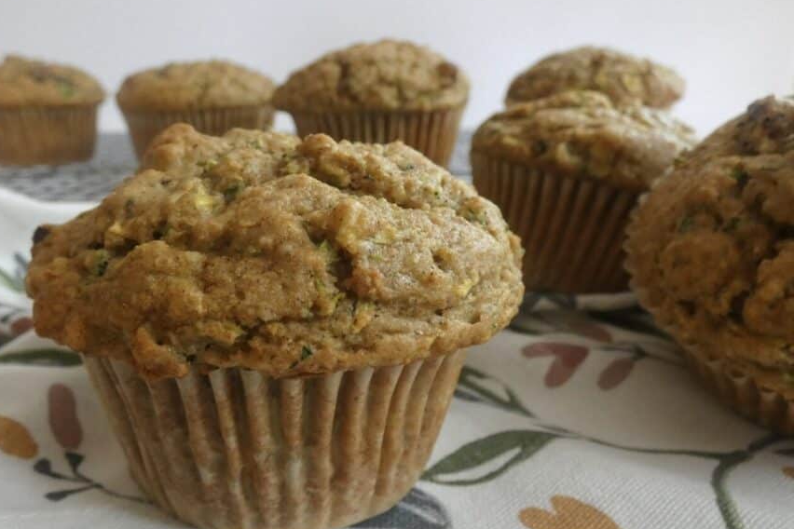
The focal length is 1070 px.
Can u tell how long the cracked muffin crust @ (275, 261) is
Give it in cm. Roughly 8.1 centimetres at its longest.
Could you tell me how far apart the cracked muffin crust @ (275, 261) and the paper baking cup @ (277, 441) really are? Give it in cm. approx 3.5 centimetres
